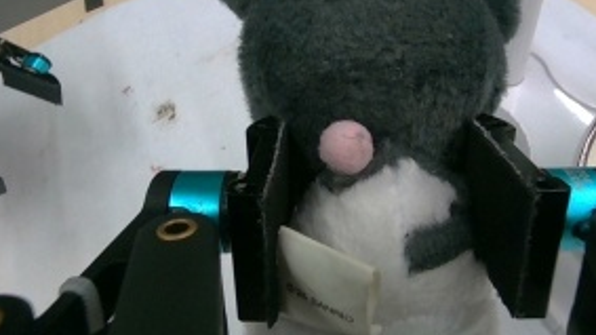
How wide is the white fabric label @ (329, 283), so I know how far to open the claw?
18 millimetres

